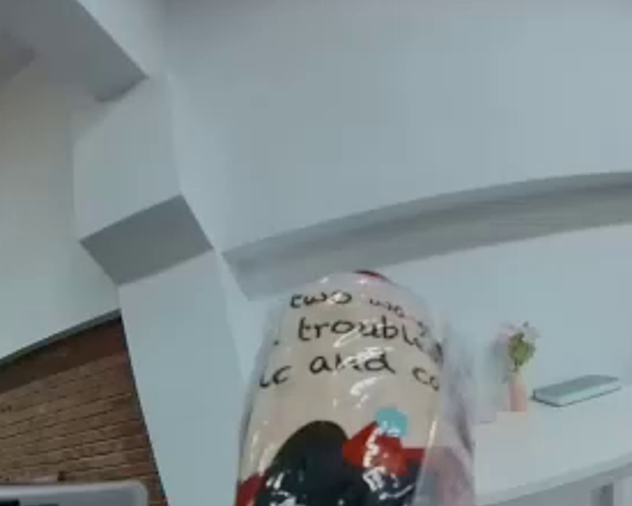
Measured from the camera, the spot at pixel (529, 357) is 94.1 cm away.
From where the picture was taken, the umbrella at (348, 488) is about 6.7 cm away.
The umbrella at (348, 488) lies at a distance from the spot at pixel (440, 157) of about 119.6 cm.
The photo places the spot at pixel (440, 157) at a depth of 113.5 cm.
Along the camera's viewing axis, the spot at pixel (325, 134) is 122.7 cm out.
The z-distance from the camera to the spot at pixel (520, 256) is 114.8 cm.
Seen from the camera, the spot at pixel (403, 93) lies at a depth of 122.8 cm.
